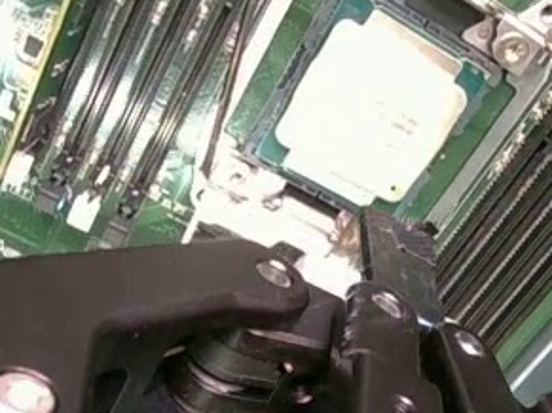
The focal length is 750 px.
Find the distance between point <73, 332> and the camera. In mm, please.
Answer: 81 mm.
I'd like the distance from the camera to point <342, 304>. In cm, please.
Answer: 12.7 cm.
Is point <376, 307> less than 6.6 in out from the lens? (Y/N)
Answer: Y.
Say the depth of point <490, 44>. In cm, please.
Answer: 20.3 cm.
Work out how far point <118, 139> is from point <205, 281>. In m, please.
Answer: 0.126 m.
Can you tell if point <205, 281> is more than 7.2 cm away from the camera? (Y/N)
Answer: Y.
